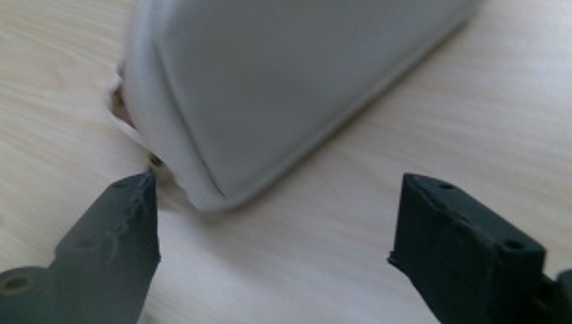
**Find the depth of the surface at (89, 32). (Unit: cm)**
27.9cm.

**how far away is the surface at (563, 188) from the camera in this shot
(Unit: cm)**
19.3cm.

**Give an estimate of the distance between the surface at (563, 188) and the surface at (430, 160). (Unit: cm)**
5.6cm.

